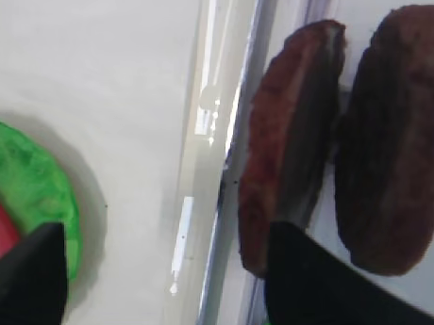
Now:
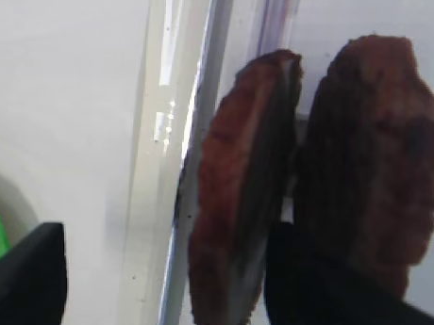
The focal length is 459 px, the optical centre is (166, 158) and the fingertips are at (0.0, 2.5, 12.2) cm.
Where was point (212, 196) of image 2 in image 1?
[262, 140]
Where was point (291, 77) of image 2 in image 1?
[335, 47]
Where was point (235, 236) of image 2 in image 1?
[281, 176]
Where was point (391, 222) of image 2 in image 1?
[422, 162]
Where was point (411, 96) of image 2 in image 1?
out of view
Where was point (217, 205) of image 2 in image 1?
[266, 148]
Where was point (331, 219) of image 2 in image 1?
[368, 171]
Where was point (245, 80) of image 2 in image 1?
[293, 43]
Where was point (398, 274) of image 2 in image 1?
[429, 209]
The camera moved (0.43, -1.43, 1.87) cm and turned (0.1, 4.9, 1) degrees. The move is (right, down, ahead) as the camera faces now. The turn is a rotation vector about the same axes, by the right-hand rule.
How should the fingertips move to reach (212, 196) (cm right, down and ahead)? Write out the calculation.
Match in image 1: (262, 140)
Lens distortion: small
Corrected for the turn = (262, 140) rotated by (-0.1, -4.9, -1) degrees = (221, 140)
Shift in y = 140 - 196 = -56 px
Pixels from centre = 140 - 158 = -18 px
Depth = (focal length × move down - pixels from centre × move ahead) / shift = (459 × (-1.43) - (-18) × 1.87) / (-56) = (-656.37 - (-33.66)) / (-56) = -622.71 / (-56) = 11.1 cm
Right of the camera = (x - centre x) × depth / focal length = (212 - 166) × 11.1 / 459 = 1.1 cm
Down from the camera = (y - centre y) × depth / focal length = (196 - 158) × 11.1 / 459 = 0.9 cm
From the fingertips = (right, down, depth) - fingertips = (1.1, 0.9, 11.1) - (0.0, 2.5, 12.2) = (1.1, -1.6, -1.1) cm
Would the fingertips close on that exact spot? no
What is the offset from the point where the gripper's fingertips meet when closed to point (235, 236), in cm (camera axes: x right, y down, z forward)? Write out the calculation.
Match in image 1: (281, 176)
Lens distortion: small
Corrected for the turn = (281, 176) rotated by (-0.1, -4.9, -1) degrees = (240, 175)
Shift in y = 175 - 236 = -61 px
Pixels from centre = 175 - 158 = 17 px
Depth = (focal length × move down - pixels from centre × move ahead) / shift = (459 × (-1.43) - 17 × 1.87) / (-61) = (-656.37 - 31.79) / (-61) = -688.16 / (-61) = 11.3 cm
Right of the camera = (x - centre x) × depth / focal length = (235 - 166) × 11.3 / 459 = 1.7 cm
Down from the camera = (y - centre y) × depth / focal length = (236 - 158) × 11.3 / 459 = 1.9 cm
From the fingertips = (right, down, depth) - fingertips = (1.7, 1.9, 11.3) - (0.0, 2.5, 12.2) = (1.7, -0.6, -0.9) cm
Would the fingertips close on that exact spot? yes
